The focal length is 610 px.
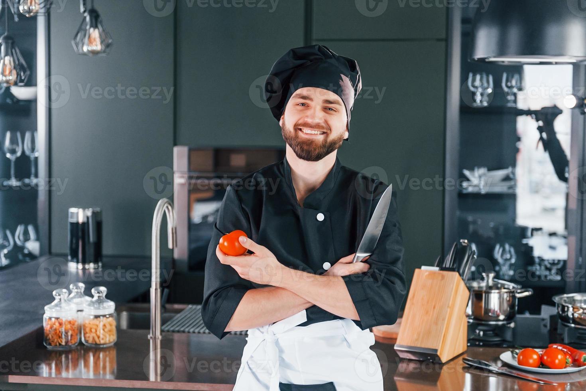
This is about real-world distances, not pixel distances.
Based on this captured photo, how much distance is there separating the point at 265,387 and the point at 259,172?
1.39 feet

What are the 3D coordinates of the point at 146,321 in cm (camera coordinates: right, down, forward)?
(-50, 43, 206)

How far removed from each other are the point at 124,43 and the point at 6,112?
2.39 ft

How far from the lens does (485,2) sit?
62.4 inches

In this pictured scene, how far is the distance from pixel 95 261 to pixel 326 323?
168 cm

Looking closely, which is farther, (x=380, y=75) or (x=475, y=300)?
(x=380, y=75)

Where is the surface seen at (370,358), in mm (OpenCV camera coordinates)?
(150, 315, 1182)

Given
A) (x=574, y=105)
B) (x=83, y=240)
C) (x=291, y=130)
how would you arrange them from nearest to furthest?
(x=291, y=130) → (x=574, y=105) → (x=83, y=240)

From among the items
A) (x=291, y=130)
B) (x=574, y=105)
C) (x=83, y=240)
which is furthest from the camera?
(x=83, y=240)

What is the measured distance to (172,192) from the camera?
9.50 feet

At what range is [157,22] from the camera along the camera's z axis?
283 centimetres

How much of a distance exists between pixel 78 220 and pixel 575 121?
2269 mm

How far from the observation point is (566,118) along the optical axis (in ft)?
9.38

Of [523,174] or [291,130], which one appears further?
[523,174]

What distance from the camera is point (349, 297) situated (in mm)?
1130

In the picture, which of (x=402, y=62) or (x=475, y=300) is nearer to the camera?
(x=475, y=300)

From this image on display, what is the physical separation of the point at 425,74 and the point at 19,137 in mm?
1944

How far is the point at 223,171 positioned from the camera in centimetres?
287

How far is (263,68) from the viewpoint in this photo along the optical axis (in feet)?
9.27

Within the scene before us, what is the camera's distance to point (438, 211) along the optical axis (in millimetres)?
2820

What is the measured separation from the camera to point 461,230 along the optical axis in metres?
2.89

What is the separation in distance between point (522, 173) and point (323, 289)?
81.7 inches

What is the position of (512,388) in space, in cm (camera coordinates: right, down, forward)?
(50, 43, 138)
